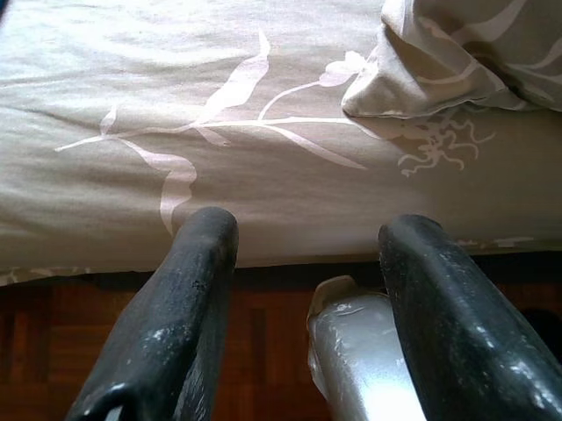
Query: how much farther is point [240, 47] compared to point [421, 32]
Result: About 5.0 centimeters.
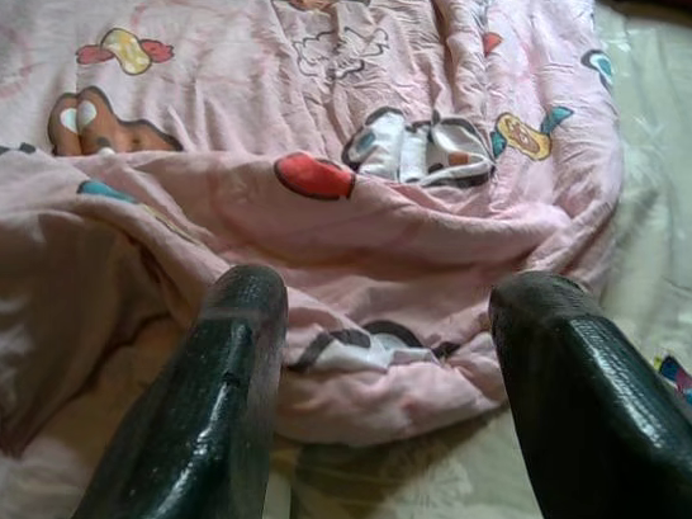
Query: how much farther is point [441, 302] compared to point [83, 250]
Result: About 10.2 centimeters.
